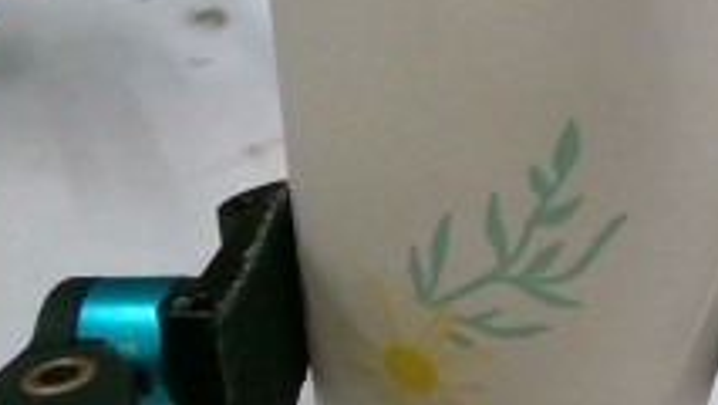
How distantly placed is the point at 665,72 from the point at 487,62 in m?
0.016

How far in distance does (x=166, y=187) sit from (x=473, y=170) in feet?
0.847

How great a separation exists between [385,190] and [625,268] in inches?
0.99

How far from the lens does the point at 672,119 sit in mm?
65

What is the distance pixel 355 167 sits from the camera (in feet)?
0.247

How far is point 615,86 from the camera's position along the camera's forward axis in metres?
0.063

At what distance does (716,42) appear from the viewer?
0.205 ft

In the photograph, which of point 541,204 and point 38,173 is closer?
point 541,204

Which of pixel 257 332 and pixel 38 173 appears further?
pixel 38 173

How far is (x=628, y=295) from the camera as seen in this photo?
0.072 meters

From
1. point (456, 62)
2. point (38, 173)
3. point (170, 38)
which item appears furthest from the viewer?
point (170, 38)

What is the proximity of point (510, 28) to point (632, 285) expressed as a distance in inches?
1.15

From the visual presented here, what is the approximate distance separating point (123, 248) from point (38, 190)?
0.056 metres

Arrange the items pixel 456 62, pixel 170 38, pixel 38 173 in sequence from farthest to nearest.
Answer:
pixel 170 38 > pixel 38 173 > pixel 456 62

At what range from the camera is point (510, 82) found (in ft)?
0.210

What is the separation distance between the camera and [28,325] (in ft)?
0.823

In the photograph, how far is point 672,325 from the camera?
0.076m

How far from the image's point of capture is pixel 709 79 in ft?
0.210

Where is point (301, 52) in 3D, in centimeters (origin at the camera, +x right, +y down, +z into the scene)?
(-0.5, -1.5, 7.7)

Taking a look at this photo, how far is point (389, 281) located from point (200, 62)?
34.2 centimetres

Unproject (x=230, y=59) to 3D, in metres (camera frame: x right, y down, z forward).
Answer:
(-0.065, -0.074, 0.403)

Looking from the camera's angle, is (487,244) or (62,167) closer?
(487,244)

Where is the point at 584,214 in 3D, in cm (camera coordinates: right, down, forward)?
(2.2, 0.1, 6.8)
